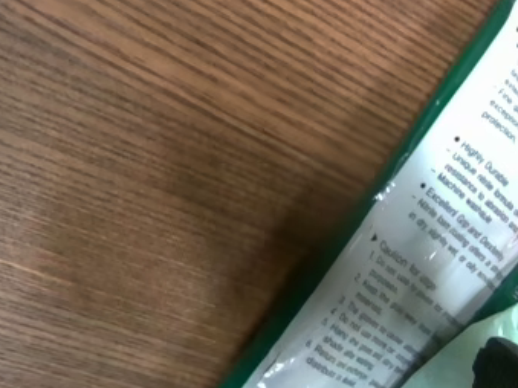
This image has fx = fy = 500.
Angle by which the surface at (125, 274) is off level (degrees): 0
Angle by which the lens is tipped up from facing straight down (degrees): 18
